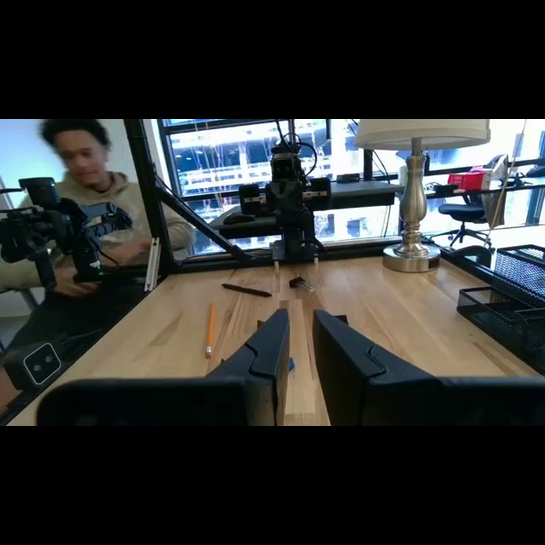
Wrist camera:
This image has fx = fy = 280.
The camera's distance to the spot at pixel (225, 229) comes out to 107.5 cm.
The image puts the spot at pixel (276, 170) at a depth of 59.4 cm.
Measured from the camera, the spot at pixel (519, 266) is 39.5 cm away.
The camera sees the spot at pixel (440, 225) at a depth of 343.0 cm.
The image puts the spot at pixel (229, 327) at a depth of 47.4 cm.
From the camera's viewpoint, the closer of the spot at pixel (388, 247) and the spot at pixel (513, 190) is the spot at pixel (388, 247).
